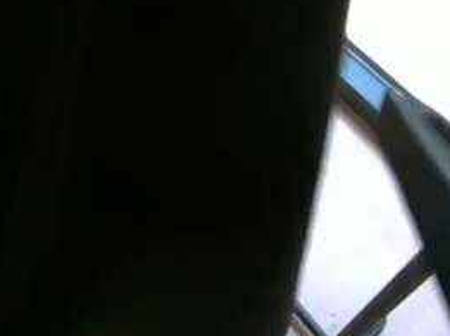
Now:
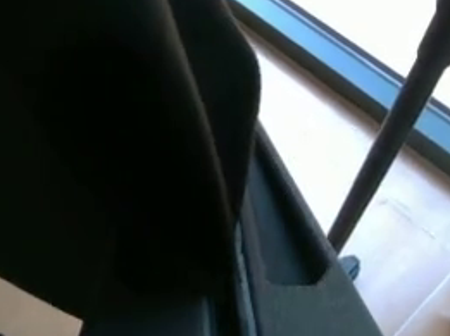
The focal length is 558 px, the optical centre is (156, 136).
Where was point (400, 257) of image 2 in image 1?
[428, 320]
